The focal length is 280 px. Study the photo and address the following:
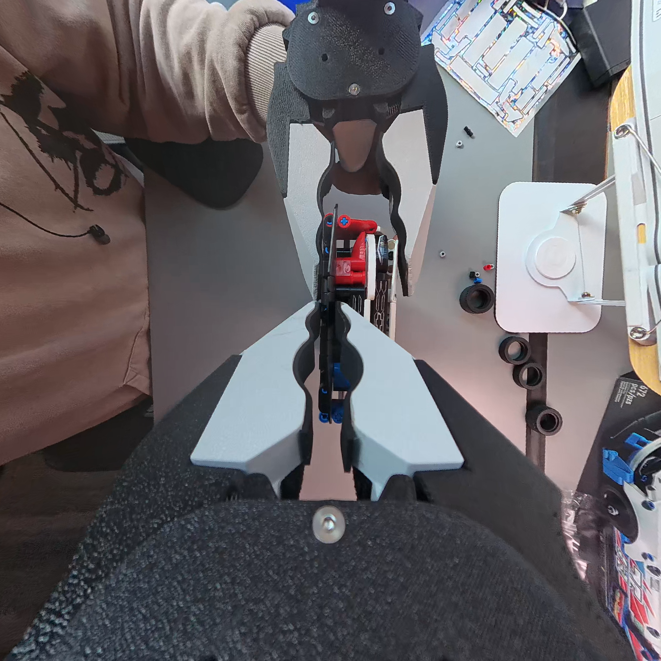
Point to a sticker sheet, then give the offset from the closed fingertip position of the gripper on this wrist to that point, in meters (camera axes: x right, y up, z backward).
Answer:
[501,61], offset (0.252, 0.383, -0.257)

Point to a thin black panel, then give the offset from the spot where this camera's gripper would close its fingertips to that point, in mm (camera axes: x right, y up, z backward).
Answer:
(327, 343), offset (-2, -21, 10)

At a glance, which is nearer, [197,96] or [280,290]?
[197,96]

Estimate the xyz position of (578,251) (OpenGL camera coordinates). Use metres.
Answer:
(0.378, 0.121, -0.424)

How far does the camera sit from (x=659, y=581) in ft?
1.066

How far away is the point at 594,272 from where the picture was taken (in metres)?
0.428

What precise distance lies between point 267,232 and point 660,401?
596 millimetres

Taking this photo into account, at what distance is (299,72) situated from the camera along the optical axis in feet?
0.498

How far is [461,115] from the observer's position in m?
0.413

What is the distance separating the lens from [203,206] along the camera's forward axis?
1.333ft

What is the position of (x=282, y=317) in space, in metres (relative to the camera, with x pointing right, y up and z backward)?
(-0.072, 0.019, -0.419)

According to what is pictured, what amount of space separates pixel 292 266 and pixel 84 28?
28.4 cm

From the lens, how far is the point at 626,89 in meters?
0.264

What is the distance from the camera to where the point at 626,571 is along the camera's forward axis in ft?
1.169

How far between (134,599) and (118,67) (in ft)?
1.317

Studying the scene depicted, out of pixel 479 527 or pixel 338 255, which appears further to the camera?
pixel 338 255

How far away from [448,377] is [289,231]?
1.083ft

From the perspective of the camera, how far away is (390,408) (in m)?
0.077

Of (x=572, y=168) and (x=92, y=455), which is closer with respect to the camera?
(x=572, y=168)
